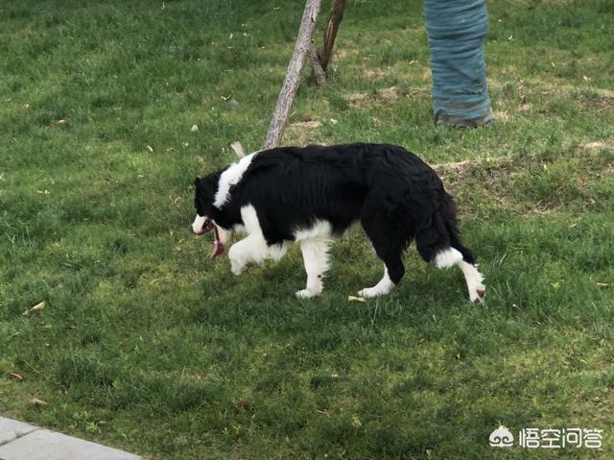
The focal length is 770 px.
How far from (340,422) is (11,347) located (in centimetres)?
262

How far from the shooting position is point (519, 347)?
4684 mm

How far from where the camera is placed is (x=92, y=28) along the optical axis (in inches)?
518

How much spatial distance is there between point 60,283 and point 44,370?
1.32 metres

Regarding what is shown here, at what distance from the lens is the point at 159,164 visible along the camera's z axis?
8.66m

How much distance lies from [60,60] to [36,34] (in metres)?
1.59

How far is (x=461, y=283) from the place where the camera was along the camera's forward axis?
5.49m

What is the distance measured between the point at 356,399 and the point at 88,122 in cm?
703

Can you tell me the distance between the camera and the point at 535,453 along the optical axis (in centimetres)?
373

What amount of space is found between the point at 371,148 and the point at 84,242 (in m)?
3.07

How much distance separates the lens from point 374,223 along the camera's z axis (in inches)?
207

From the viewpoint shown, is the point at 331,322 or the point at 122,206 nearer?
the point at 331,322

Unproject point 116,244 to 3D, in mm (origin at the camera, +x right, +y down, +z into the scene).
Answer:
(-1730, 131, 6980)

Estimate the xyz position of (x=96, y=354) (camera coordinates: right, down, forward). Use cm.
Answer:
(-143, 85, 523)

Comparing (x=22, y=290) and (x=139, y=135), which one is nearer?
(x=22, y=290)

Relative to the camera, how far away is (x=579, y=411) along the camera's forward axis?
402 cm

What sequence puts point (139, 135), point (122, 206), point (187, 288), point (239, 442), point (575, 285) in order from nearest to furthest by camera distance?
1. point (239, 442)
2. point (575, 285)
3. point (187, 288)
4. point (122, 206)
5. point (139, 135)

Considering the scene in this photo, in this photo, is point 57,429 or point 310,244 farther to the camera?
point 310,244

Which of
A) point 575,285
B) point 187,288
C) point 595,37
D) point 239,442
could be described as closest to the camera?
point 239,442

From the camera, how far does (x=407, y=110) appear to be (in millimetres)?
9219

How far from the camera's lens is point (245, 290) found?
598 centimetres

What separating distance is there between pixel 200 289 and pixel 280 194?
1.10 metres

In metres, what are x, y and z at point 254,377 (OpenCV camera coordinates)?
(-0.33, 0.92, 4.79)
